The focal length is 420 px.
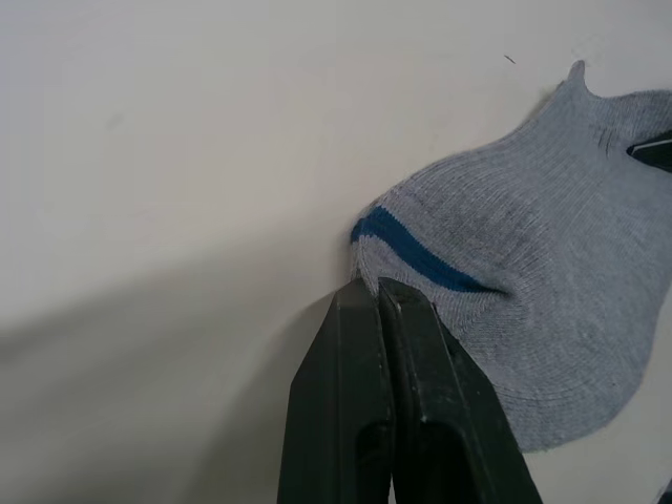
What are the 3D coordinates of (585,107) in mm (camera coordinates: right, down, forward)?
(111, -63, 182)

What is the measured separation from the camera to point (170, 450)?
77 mm

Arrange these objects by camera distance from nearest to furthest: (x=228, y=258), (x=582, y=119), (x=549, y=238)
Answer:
(x=228, y=258) < (x=549, y=238) < (x=582, y=119)

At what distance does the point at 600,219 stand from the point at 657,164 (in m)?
0.07

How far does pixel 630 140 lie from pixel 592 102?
0.077 ft

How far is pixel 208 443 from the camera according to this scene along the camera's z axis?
79 mm

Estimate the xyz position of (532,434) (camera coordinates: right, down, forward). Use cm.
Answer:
(4.7, 4.4, 9.8)

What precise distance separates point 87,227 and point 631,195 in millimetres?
186

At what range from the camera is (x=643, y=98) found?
0.646 ft

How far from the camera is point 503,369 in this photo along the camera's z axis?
10.4 cm

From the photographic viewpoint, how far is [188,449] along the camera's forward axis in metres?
0.08

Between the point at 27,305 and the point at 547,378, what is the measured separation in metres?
0.12

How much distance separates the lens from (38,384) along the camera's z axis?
7.4 cm

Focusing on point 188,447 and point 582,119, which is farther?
point 582,119

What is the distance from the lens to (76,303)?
8.2 cm

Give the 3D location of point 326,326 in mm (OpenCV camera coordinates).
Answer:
(-2, 15, 81)

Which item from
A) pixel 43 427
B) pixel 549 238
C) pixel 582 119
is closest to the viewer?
pixel 43 427

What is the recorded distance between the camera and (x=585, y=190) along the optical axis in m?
0.15

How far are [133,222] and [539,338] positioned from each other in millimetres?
105

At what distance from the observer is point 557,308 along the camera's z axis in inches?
4.54

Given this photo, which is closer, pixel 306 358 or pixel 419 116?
pixel 306 358

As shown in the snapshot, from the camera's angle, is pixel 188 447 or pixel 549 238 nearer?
pixel 188 447
